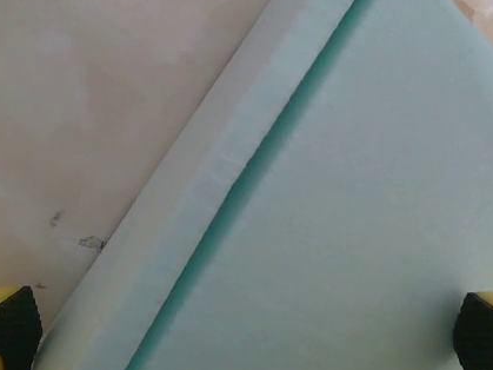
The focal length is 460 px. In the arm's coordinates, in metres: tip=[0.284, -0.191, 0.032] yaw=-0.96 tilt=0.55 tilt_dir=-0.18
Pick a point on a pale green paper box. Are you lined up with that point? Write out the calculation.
Pale green paper box: pixel (404, 212)
Where the gripper would land: (247, 314)
Offset right in the image: about 0.023 m
Offset up in the image: about 0.023 m
Image right, in the arm's axes = (cos(yaw), sin(yaw)) = (cos(-0.96), sin(-0.96)) = (0.574, -0.819)
Image up, in the arm's axes = (-sin(yaw), cos(yaw)) = (0.819, 0.574)
Move = offset right * image right + offset up * image up = 0.023 * (0.574, -0.819) + 0.023 * (0.819, 0.574) = (0.032, -0.006) m
Goal = tip + move = (0.284, -0.191) + (0.032, -0.006) = (0.316, -0.197) m
Distance to move = sqrt(0.032^2 + (-0.006)^2) = 0.033 m
Lined up (within 0.02 m)? 0.033 >= 0.02, so no
